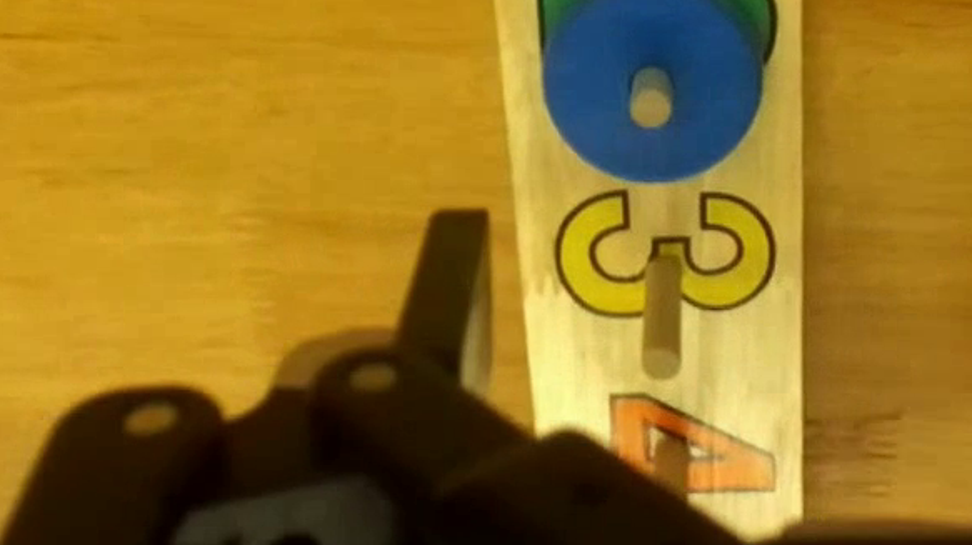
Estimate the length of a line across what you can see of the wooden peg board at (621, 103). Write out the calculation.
True span ≈ 5.4 cm
Opposite edges: (505, 108), (800, 97)
Span in the image = √((800 - 505)² + (108 - 97)²) = 295 px
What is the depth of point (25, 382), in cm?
26.4
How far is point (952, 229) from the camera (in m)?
0.238
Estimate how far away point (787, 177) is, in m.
0.231
